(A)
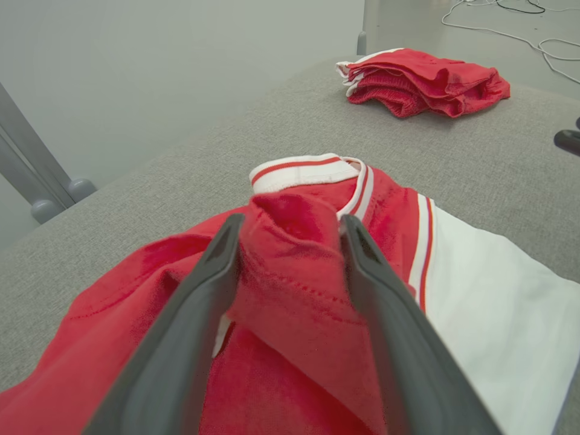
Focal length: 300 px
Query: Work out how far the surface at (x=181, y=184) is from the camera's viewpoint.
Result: Roughly 284 millimetres
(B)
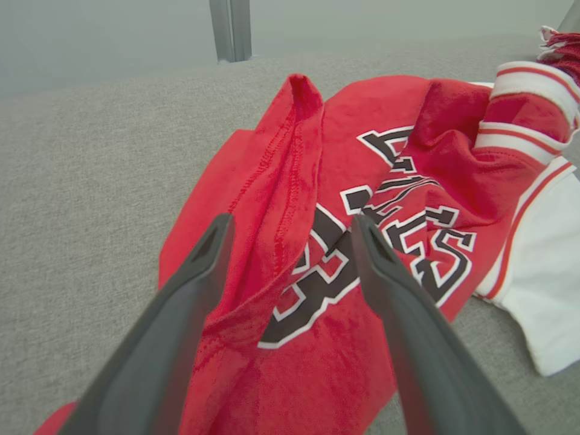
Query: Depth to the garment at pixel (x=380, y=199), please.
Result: Roughly 185 millimetres
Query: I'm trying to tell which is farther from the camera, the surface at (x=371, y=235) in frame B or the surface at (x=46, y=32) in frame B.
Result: The surface at (x=46, y=32) in frame B
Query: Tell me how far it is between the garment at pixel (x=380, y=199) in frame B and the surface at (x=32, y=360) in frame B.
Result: Roughly 203 millimetres
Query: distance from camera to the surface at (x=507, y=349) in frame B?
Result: Roughly 157 millimetres
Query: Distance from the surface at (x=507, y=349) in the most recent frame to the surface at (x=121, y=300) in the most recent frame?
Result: Roughly 206 millimetres
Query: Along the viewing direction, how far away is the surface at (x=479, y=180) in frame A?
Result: Roughly 262 millimetres
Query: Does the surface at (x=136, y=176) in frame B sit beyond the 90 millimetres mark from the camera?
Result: Yes
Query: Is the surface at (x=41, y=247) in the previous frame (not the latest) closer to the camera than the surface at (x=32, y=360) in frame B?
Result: No
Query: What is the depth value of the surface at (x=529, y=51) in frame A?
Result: Roughly 1602 millimetres
